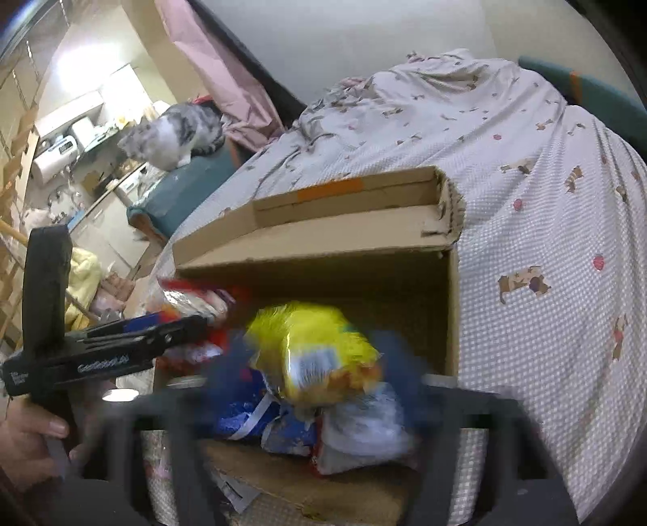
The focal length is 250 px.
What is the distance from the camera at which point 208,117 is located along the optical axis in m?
0.575

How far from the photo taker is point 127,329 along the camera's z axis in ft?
0.579

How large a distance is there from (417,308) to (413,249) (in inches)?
3.97

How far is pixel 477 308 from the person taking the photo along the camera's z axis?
0.756 feet

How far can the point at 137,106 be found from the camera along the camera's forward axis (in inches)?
75.64

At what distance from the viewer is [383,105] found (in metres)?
0.741

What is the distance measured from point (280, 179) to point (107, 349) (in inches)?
25.31

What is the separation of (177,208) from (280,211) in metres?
0.310

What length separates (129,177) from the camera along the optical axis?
2064mm

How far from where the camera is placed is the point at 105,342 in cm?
10.7

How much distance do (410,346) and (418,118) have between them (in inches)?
26.48

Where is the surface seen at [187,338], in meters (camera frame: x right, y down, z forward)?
(-0.095, 0.053, 0.167)

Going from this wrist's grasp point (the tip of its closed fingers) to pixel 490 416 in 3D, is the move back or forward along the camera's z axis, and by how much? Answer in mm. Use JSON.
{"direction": "back", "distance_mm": 73}

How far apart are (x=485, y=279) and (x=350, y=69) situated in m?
1.395

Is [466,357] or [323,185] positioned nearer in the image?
[466,357]

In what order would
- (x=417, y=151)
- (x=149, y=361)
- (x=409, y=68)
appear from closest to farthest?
(x=149, y=361), (x=417, y=151), (x=409, y=68)

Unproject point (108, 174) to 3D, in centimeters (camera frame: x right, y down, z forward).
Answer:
(-236.8, -108.4, 200.0)

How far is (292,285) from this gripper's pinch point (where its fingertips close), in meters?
0.110

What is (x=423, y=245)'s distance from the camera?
0.141 metres

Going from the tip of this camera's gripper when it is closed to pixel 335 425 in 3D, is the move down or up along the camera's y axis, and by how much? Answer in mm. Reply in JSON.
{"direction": "down", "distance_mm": 75}

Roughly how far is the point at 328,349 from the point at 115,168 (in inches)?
126.93

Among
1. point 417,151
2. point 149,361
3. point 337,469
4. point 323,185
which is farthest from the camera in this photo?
point 417,151

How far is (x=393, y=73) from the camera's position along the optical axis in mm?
782

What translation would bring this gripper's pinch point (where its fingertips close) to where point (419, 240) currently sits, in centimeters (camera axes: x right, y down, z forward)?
(6.7, -5.5, 2.0)

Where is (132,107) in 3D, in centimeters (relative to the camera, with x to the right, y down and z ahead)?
(-215.2, -191.6, 188.9)

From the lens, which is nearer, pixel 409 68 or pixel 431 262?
pixel 431 262
